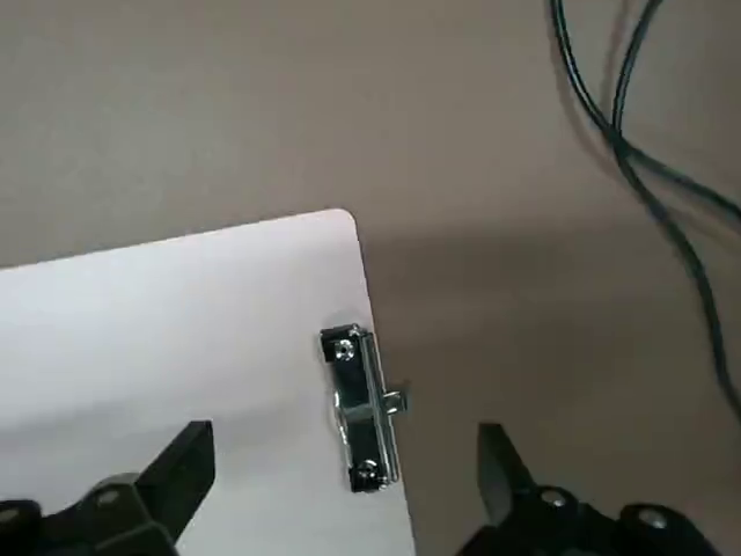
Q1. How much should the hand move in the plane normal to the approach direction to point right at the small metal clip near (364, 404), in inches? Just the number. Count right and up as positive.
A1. 0.1, -1.1

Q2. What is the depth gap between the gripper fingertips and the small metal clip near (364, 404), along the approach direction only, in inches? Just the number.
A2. 3.5

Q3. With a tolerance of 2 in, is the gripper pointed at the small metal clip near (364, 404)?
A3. Yes.

